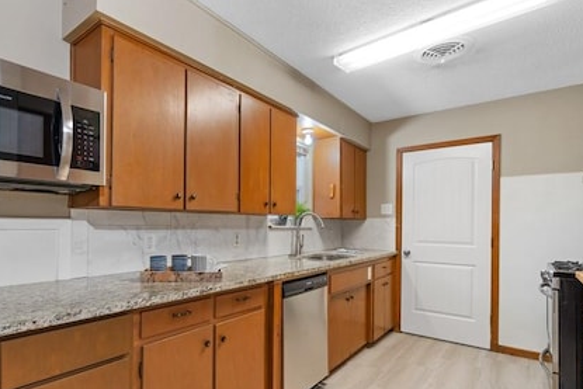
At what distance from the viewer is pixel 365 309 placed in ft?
11.0

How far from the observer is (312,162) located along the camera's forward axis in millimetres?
3873

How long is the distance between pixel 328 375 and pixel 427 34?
242 cm

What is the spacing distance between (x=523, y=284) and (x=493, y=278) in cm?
22

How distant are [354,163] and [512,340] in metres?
2.26

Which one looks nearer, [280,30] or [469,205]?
[280,30]

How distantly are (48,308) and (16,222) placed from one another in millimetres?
644

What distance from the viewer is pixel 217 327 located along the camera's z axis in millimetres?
1589

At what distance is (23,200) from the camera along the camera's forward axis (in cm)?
144

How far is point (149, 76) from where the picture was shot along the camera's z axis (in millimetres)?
1735

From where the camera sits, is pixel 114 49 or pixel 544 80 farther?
pixel 544 80

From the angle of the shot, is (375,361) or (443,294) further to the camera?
(443,294)

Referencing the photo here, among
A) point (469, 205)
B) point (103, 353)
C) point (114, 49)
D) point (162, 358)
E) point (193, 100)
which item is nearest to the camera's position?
point (103, 353)

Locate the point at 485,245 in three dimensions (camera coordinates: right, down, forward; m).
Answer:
(1.83, 0.52, 3.64)

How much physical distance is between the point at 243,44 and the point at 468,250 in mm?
2912

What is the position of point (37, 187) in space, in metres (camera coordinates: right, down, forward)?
(-1.12, -0.03, 1.39)

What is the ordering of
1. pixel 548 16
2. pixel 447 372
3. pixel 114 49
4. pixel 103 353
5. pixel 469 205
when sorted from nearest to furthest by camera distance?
pixel 103 353 < pixel 114 49 < pixel 548 16 < pixel 447 372 < pixel 469 205

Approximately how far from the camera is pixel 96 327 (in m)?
1.08

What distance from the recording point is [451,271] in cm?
376

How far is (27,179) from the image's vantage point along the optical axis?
4.00 feet

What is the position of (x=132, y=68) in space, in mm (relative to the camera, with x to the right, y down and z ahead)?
(-778, -604, 1658)

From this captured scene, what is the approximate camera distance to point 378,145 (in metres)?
4.36

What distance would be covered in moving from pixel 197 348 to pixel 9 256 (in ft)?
3.07
